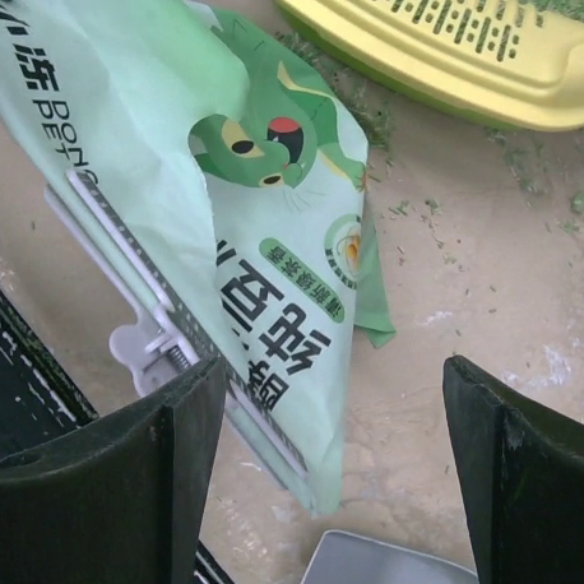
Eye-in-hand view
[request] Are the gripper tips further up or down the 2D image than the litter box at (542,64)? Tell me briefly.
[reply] In the 2D image, the gripper tips appear further down.
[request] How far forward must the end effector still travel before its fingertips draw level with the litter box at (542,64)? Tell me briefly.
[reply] Estimated 20.7 cm.
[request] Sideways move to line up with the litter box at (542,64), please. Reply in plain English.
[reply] Roughly 11.9 cm to the right for the litter box at (542,64).
